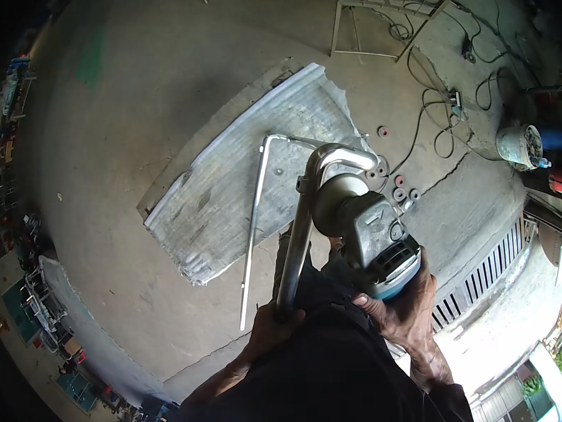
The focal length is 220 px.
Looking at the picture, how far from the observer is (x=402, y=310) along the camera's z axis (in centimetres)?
18.4

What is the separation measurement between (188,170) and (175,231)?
0.838 feet

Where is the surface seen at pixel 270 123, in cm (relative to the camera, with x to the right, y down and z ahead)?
(-3.6, -27.7, 64.2)

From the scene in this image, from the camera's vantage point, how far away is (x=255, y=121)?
2.123ft

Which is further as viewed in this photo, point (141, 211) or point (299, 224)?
point (141, 211)

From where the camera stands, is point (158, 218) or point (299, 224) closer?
point (299, 224)

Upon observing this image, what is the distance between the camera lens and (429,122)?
1.087 m

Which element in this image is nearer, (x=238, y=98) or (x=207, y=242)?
(x=238, y=98)

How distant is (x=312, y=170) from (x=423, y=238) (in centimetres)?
139.1

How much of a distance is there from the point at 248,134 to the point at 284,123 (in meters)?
0.121

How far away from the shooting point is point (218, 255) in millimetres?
792

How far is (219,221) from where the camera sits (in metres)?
0.755

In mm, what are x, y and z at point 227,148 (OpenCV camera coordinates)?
(-180, -210, 686)

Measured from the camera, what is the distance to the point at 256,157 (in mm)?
674

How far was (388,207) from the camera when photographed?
0.573 ft

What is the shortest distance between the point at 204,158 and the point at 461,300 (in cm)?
229.0

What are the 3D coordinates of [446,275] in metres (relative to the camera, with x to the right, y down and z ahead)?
(1.231, 0.459, 1.204)

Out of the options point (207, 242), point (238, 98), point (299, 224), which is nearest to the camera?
point (299, 224)

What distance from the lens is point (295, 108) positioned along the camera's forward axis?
24.37 inches

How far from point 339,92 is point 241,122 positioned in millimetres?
319

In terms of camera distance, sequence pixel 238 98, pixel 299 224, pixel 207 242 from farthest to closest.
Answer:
pixel 207 242 > pixel 238 98 > pixel 299 224

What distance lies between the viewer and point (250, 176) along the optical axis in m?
0.698

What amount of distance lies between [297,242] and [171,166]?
667 mm
